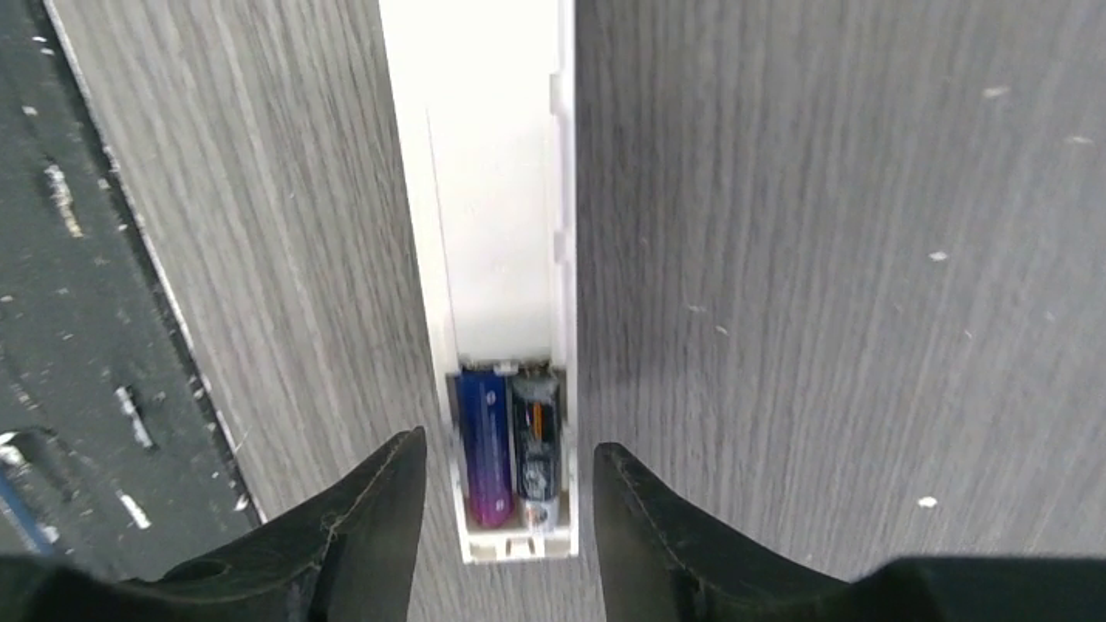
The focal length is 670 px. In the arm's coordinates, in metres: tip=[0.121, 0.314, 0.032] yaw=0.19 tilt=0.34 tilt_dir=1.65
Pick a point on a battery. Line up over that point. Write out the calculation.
Battery: pixel (481, 387)
Where the gripper would land: (506, 449)
Offset right in the picture ≈ -0.005 m
Offset up in the picture ≈ 0.018 m
Picture right, in the arm's axes = (cos(yaw), sin(yaw)) = (cos(0.19), sin(0.19)) = (0.982, 0.189)
Picture up, in the arm's axes = (-sin(yaw), cos(yaw)) = (-0.189, 0.982)
Move = offset right · picture right + offset up · picture up = -0.005 · (0.982, 0.189) + 0.018 · (-0.189, 0.982) = (-0.008, 0.017) m
Goal = tip + move = (0.121, 0.314) + (-0.008, 0.017) = (0.113, 0.331) m
Distance to move = √((-0.008)² + 0.017²) = 0.019 m
Lined up to begin with (within 0.02 m)? 0.019 < 0.02, so yes
